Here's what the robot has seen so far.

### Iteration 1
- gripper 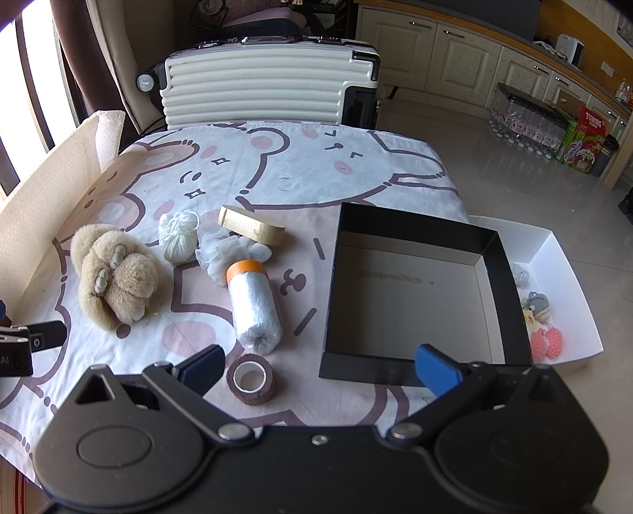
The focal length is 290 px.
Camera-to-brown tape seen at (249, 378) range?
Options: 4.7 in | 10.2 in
10.2 in

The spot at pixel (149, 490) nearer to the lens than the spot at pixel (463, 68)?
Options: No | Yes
Yes

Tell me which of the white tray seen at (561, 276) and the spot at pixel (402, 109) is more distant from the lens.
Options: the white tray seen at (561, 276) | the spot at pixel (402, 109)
the spot at pixel (402, 109)


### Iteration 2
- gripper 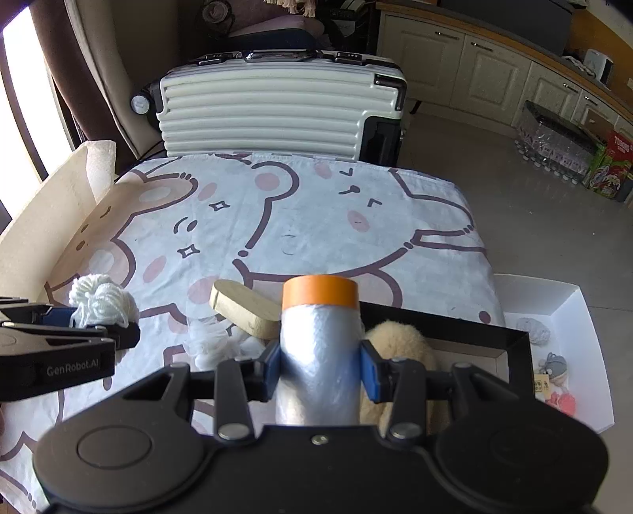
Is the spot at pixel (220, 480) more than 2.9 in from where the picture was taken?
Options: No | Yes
No

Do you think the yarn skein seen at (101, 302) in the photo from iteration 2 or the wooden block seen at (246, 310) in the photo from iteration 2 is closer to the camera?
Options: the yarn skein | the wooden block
the yarn skein

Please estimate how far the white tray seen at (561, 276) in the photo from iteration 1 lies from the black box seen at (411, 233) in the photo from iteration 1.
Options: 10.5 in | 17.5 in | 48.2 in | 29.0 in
17.5 in

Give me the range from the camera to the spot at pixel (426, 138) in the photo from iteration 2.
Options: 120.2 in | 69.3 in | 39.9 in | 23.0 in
39.9 in

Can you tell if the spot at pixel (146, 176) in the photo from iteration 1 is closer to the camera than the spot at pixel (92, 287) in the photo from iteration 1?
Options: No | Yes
No

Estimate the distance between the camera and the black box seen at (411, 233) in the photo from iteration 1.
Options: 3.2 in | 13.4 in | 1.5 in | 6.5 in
13.4 in

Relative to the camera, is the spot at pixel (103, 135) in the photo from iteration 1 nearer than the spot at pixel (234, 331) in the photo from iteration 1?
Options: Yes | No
No

